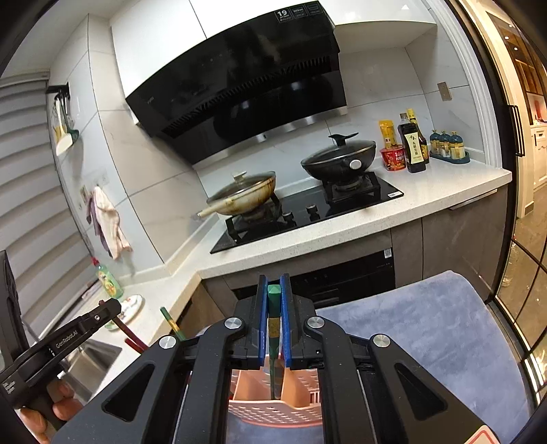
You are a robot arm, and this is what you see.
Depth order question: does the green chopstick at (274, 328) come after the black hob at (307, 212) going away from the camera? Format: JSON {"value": false}
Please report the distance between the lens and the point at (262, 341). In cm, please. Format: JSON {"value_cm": 7.3}
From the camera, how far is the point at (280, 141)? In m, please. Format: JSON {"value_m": 1.058}
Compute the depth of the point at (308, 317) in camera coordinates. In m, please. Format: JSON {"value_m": 0.084}
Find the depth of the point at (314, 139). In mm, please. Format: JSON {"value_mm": 1031}
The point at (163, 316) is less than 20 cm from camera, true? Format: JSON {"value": false}
